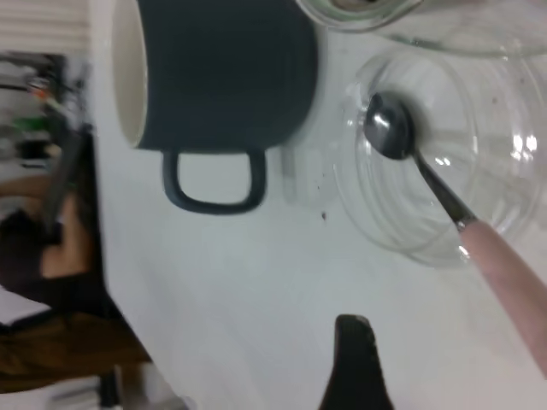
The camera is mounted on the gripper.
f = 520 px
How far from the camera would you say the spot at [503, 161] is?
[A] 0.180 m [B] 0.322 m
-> [A]
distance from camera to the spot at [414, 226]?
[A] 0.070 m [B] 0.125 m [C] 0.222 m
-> [C]
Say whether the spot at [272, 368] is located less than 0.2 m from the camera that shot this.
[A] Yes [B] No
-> [B]
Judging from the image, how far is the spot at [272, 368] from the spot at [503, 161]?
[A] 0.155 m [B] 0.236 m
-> [B]
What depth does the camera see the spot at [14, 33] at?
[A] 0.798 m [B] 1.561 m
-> [A]
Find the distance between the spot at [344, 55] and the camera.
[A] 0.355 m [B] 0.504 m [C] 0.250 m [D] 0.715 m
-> [C]
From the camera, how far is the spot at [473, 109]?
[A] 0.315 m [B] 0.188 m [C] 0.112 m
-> [B]
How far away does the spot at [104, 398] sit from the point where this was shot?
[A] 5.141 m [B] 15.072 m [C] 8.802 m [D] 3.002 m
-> [D]
